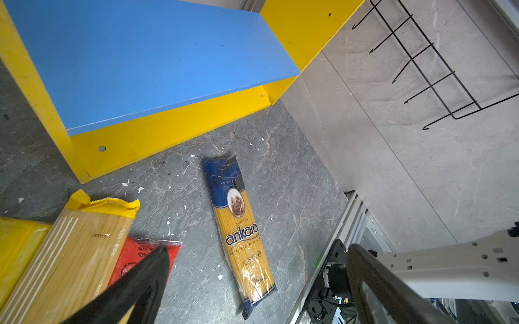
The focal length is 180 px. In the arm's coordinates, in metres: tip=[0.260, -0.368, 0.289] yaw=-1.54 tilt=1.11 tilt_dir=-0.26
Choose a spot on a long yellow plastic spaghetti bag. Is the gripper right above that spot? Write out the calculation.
Long yellow plastic spaghetti bag: at (246, 257)
Where the gripper would land: (171, 272)
Gap right in the image ≈ 0.118 m
Gap up in the image ≈ 0.022 m
Image right, in the arm's axes = (cos(yaw), sin(yaw)) = (cos(-1.54), sin(-1.54)) = (0.031, -1.000)
Image up, in the arm's axes = (-sin(yaw), cos(yaw)) = (1.000, 0.031)
Move = gap right · image right + gap up · image up = 0.118 · (0.031, -1.000) + 0.022 · (1.000, 0.031) = (0.026, -0.117) m
Goal = tip + move = (0.260, -0.368) + (0.026, -0.117) = (0.286, -0.485) m
Length of the move = √(0.026² + (-0.117)²) = 0.120 m
Lined up (within 0.02 m)? 0.120 ≥ 0.02, so no
